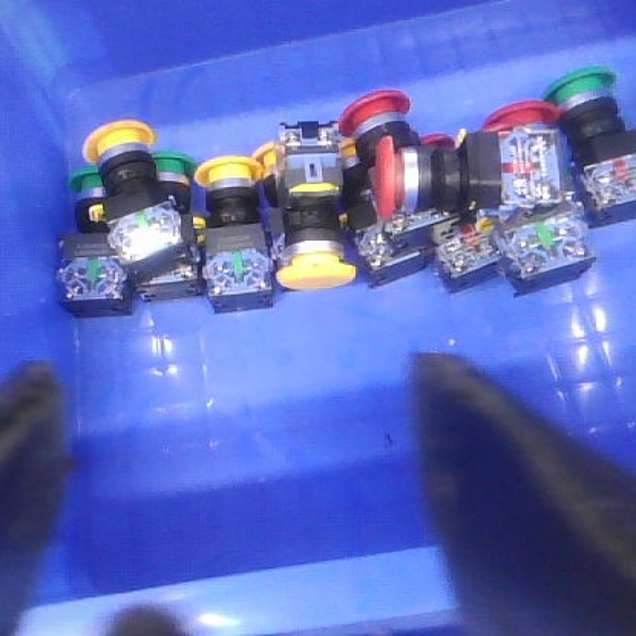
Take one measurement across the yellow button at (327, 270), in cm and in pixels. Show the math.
Physical size ≈ 3.6 cm
Endpoints: (279, 270), (356, 270)
Size in pixels = 356 - 279 = 77 px
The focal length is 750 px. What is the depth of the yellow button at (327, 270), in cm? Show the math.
Distance = focal length · physical size / size in pixels = 750 · 3.6 / 77 = 35.1 cm
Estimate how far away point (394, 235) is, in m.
0.353
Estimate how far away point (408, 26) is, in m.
0.456
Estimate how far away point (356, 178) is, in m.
0.387
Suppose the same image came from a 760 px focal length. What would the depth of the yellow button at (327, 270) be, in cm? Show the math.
Distance = focal length · physical size / size in pixels = 760 · 3.6 / 77 = 35.5 cm
